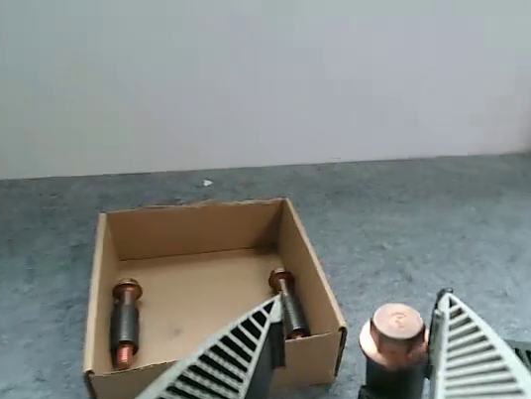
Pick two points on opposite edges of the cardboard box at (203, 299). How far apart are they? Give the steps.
True size ~ 15.1 cm
Endpoints: (87, 320), (325, 278)
Size in pixels = sqrt((325 - 87)**2 + (320 - 278)**2) = 242 px
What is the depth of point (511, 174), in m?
0.576
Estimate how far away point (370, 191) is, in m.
0.508
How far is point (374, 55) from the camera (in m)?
0.484
